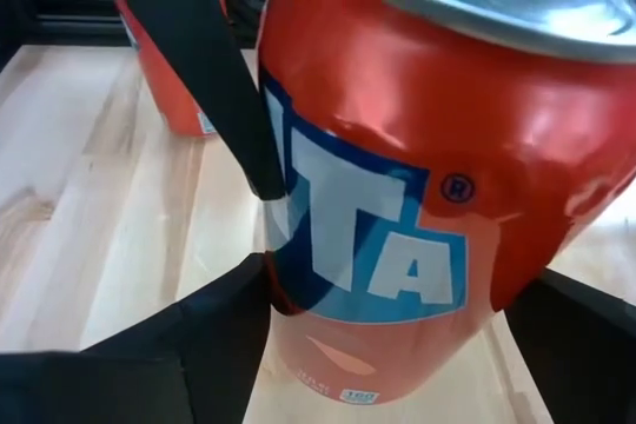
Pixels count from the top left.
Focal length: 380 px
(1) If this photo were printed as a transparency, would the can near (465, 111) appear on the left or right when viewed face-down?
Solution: left
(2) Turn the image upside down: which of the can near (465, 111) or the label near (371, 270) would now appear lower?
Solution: the can
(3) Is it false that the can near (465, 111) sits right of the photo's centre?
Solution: no
